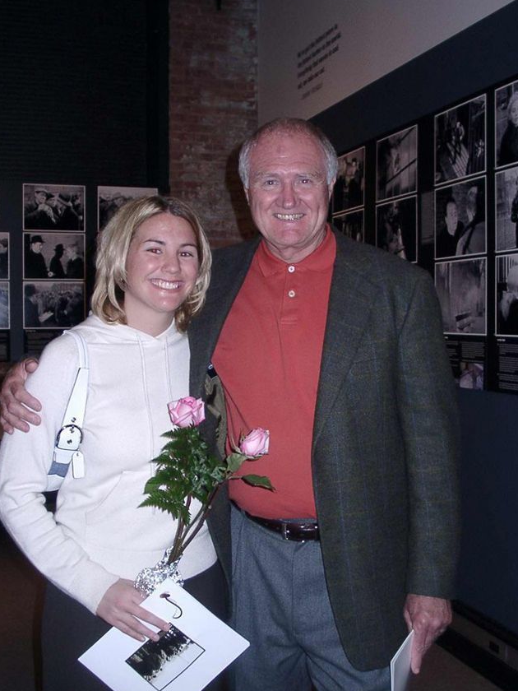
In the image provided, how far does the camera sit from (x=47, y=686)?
1.64 meters

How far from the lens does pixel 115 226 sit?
1790 millimetres

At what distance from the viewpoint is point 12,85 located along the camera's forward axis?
19.4 ft

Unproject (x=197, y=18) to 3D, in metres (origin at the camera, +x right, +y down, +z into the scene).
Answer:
(-0.51, -2.73, 6.14)

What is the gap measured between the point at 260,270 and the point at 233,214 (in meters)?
4.18

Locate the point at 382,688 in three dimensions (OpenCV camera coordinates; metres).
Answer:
(0.31, 0.86, 1.80)

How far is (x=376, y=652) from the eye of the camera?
1.75 m

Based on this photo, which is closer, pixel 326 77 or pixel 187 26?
pixel 326 77

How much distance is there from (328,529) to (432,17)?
293cm

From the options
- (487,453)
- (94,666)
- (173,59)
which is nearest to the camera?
(94,666)

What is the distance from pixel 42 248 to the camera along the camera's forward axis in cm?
598

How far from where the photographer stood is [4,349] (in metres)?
5.89

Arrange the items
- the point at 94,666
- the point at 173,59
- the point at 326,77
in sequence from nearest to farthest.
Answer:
1. the point at 94,666
2. the point at 326,77
3. the point at 173,59

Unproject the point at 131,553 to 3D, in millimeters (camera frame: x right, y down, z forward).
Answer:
(-287, 466, 1610)

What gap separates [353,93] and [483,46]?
4.24 ft

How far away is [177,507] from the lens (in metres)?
1.49

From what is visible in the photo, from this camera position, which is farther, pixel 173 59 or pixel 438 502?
pixel 173 59

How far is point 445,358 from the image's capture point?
182 centimetres

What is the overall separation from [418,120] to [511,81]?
2.40ft

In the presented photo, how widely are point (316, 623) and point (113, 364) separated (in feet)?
2.73

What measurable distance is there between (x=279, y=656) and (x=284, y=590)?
20 centimetres

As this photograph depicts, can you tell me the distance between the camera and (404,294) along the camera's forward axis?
1.81 metres

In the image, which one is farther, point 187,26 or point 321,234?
point 187,26
